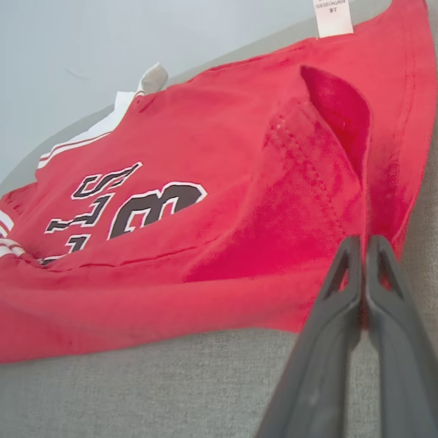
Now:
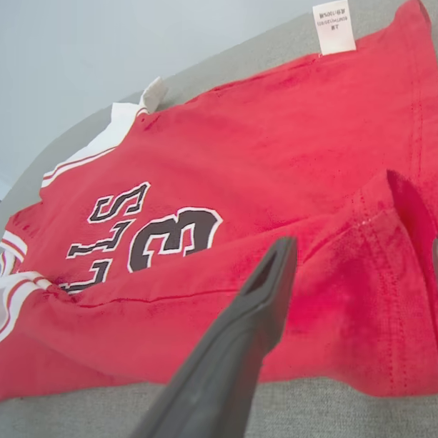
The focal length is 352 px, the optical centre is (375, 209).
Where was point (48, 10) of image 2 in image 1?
[31, 11]
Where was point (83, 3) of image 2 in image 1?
[66, 4]
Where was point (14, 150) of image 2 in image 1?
out of view
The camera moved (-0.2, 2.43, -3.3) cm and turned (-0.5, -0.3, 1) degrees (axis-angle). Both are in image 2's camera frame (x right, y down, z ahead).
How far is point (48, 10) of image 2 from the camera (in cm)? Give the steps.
Match in image 1: (31, 11)
Lens distortion: too large to triangulate
Depth by eye ~ 58.2 cm
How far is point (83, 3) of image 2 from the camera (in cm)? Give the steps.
Match in image 1: (66, 4)
Lens distortion: too large to triangulate
Depth by eye ~ 56.4 cm
